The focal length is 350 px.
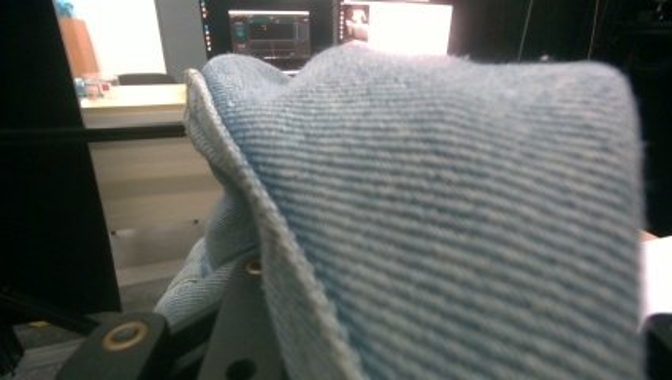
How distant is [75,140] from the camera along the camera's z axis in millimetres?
840

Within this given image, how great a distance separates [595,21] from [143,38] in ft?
11.916

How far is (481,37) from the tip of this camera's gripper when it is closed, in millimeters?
1737

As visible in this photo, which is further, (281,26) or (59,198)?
(281,26)

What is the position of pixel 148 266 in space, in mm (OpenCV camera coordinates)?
(-828, 338, 1507)

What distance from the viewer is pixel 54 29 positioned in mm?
760

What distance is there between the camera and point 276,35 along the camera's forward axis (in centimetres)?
155.7

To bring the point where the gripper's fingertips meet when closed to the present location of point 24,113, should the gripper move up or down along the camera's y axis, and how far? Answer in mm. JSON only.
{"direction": "up", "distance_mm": 189}

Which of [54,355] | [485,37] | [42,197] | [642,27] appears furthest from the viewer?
[485,37]

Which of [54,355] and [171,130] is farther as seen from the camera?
[54,355]

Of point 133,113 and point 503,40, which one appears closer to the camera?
point 133,113

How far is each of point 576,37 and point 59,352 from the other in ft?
6.803

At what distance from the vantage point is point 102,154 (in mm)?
1236

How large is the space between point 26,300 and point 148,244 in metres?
0.653

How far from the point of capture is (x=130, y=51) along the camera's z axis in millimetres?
3347

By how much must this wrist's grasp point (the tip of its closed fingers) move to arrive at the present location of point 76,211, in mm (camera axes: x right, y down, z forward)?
(-730, 51, 834)

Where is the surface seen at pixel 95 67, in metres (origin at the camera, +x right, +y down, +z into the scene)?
(-2.225, -1.140, 3.157)

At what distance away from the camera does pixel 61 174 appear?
891 millimetres

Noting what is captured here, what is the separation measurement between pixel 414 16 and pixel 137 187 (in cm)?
147.9

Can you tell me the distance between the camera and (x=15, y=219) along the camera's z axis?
909 mm

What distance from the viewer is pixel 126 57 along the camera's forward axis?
336.0cm

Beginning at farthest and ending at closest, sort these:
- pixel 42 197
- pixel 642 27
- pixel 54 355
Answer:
1. pixel 642 27
2. pixel 54 355
3. pixel 42 197

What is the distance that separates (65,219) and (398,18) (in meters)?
1.574

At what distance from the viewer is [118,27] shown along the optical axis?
323.9cm

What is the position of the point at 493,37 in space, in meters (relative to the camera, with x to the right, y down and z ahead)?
(0.668, -0.651, 1.451)

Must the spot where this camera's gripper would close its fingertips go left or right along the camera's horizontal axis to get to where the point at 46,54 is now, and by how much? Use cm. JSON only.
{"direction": "left", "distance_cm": 66.5}

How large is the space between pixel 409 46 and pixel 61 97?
147.5 cm
